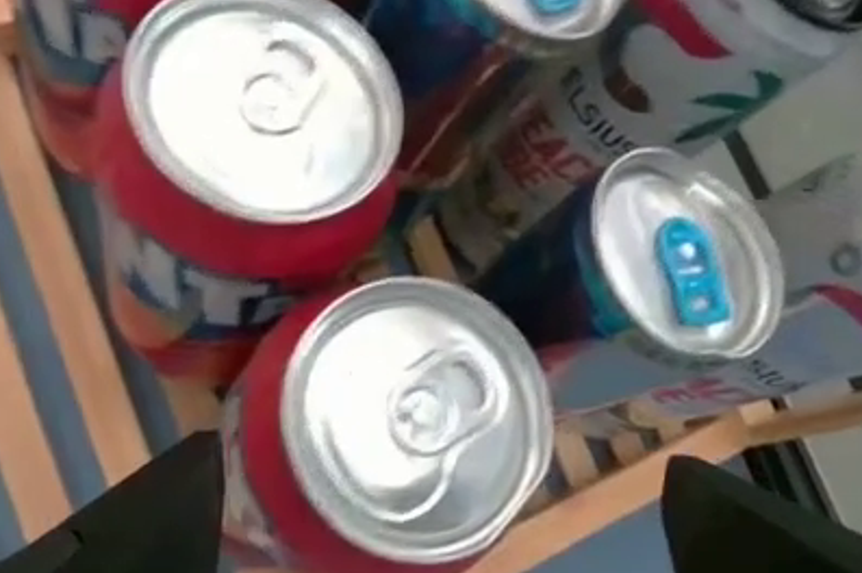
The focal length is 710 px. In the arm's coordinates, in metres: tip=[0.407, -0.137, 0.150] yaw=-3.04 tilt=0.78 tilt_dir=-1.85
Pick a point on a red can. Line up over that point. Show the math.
Red can: pixel (391, 422)
Where the gripper would land: (419, 504)
Gap right in the image ≈ -0.006 m
Gap up in the image ≈ 0.015 m
Image right, in the arm's axes = (cos(yaw), sin(yaw)) = (cos(-3.04), sin(-3.04)) = (-0.995, -0.101)
Image up, in the arm's axes = (-sin(yaw), cos(yaw)) = (0.101, -0.995)
Move = gap right · image right + gap up · image up = -0.006 · (-0.995, -0.101) + 0.015 · (0.101, -0.995) = (0.007, -0.014) m
Target = tip + move = (0.407, -0.137) + (0.007, -0.014) = (0.414, -0.151) m
Distance to move = √(0.007² + (-0.014)²) = 0.016 m
Lined up before the move (within 0.02 m)? 0.016 < 0.02, so yes
